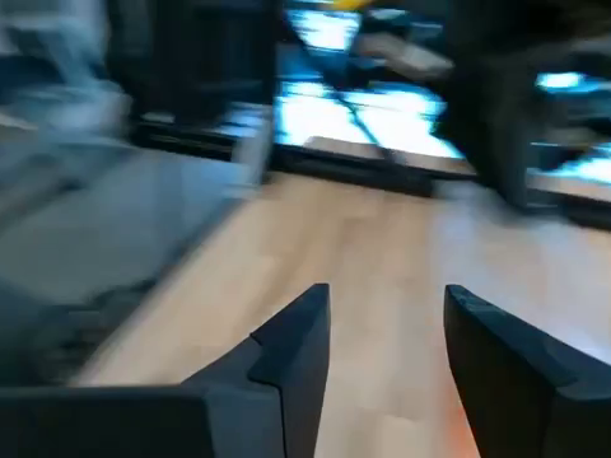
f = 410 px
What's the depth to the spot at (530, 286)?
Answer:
18.0 inches.
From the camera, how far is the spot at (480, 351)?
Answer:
3.1 inches.
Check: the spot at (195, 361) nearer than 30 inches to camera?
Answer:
Yes.
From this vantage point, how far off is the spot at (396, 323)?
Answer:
16.0 inches.
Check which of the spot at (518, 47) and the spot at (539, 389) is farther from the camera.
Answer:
The spot at (518, 47).
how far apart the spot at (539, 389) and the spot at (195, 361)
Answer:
13.6 inches.
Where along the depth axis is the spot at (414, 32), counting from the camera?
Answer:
7.7 inches.
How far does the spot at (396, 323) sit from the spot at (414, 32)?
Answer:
11.3 inches.
